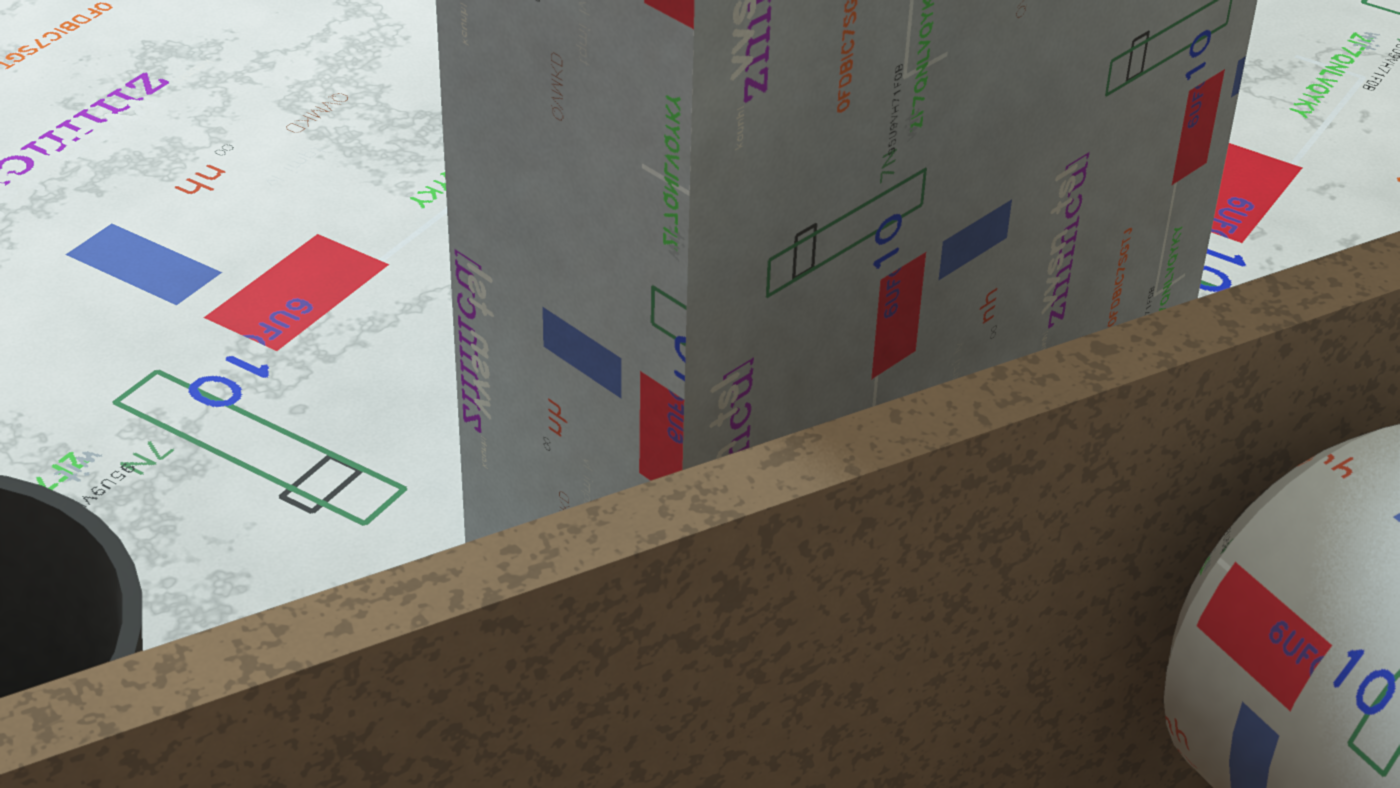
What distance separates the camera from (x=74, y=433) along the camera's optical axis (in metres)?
0.532

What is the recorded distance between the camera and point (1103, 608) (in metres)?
0.398

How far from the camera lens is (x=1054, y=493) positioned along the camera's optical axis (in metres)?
0.371

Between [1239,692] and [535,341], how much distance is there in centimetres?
14.5

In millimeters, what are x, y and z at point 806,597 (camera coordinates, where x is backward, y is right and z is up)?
(-356, 16, -31)

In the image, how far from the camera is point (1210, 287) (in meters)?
0.587

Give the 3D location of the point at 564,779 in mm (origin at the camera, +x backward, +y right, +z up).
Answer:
(-353, -21, -59)

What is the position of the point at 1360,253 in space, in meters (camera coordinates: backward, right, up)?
(-0.393, 0.112, 0.024)

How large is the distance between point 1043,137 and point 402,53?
0.879 ft

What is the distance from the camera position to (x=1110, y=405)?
36.5cm

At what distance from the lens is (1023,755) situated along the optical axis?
413 mm

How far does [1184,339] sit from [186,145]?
339 millimetres

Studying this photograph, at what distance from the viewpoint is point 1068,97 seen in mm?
451

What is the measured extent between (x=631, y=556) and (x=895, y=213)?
4.69 inches

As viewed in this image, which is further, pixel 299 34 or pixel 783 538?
pixel 299 34

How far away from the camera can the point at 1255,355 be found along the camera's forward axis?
37.6cm

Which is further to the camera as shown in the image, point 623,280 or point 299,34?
point 299,34

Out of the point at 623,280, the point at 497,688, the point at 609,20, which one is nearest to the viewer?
the point at 497,688

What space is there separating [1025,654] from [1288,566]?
0.052 meters

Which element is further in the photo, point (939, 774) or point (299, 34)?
point (299, 34)

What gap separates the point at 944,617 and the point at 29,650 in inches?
6.11

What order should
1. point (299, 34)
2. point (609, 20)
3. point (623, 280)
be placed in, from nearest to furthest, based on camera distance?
point (609, 20), point (623, 280), point (299, 34)

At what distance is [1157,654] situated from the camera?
415mm
